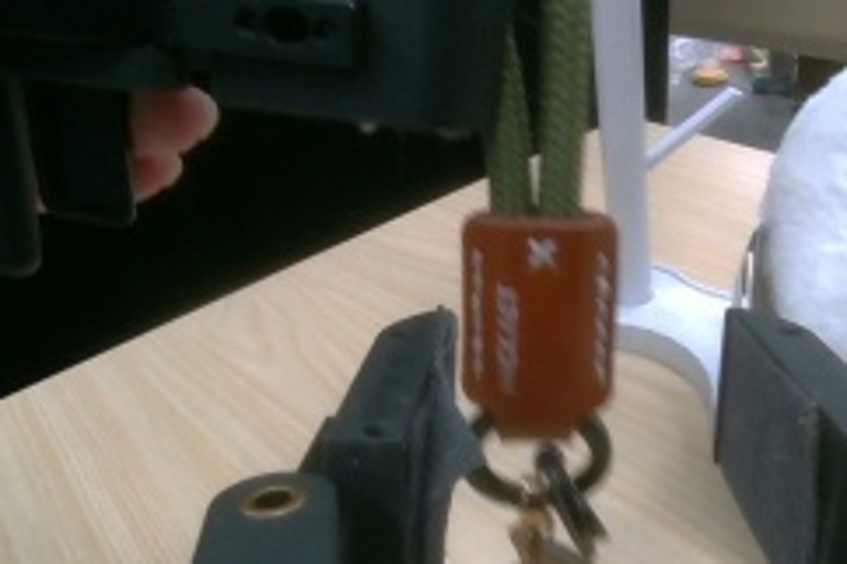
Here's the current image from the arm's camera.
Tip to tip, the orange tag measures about 3.5 cm.
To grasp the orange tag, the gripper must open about 2.3 cm.
